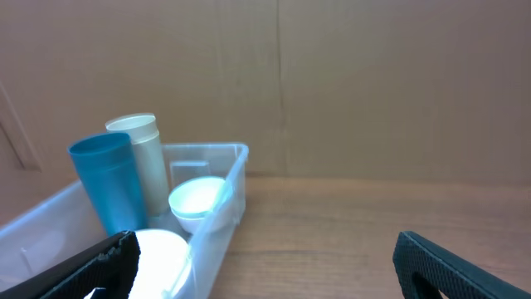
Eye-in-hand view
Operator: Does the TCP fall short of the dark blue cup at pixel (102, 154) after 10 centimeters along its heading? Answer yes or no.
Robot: yes
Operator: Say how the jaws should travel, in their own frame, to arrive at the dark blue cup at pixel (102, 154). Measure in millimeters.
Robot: left by 245 millimeters; down by 106 millimeters; forward by 291 millimeters
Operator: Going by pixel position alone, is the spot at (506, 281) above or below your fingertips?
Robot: below
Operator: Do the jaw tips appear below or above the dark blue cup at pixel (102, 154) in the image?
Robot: below
